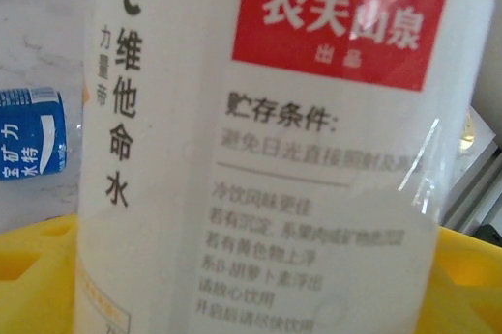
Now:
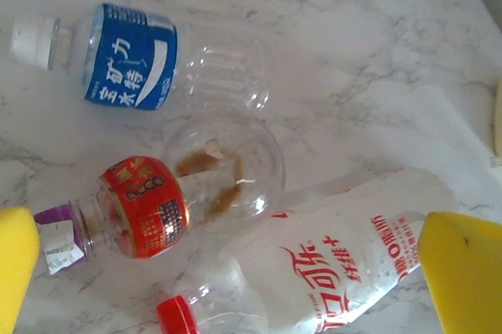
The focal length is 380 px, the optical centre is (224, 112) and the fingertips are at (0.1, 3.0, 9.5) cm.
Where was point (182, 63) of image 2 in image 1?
[72, 126]
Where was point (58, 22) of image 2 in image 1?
out of view
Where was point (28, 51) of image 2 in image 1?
out of view
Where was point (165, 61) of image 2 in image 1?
[55, 131]
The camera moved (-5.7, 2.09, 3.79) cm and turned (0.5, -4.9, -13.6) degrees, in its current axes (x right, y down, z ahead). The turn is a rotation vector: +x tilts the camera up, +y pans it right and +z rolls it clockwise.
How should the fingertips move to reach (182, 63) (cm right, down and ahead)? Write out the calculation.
In image 1: (72, 126)
Lens distortion: small
Without the rotation = (72, 126) rotated by (-0.5, 4.9, 13.6) degrees = (109, 98)
Parallax in x = 109 - 182 = -73 px
Pixels from centre = 109 - 224 = -115 px
Depth = (focal length * move right - pixels from centre * move ahead) / parallax = (380 * (-5.7) - (-115) * 3.79) / (-73) = (-2166 - (-435.85)) / (-73) = -1730.15 / (-73) = 23.7 cm
Right of the camera = (x - centre x) * depth / focal length = (182 - 224) * 23.7 / 380 = -2.6 cm
Down from the camera = (y - centre y) * depth / focal length = (63 - 112) * 23.7 / 380 = -3.1 cm
Offset = (right, down, depth) - fingertips = (-2.6, -3.1, 23.7) - (0.1, 3.0, 9.5) = (-2.7, -6.1, 14.2) cm
Between the fingers? no
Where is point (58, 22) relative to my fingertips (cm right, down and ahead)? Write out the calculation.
In image 1: out of view, so can't triangulate
Estimated depth ≈ 22.1 cm
Right of the camera = (x - centre x) * depth / focal length = (58 - 224) * 22.1 / 380 = -9.7 cm
Down from the camera = (y - centre y) * depth / focal length = (22 - 112) * 22.1 / 380 = -5.2 cm
Offset = (right, down, depth) - fingertips = (-9.7, -5.2, 22.1) - (0.1, 3.0, 9.5) = (-9.8, -8.2, 12.6) cm
Between the fingers? no
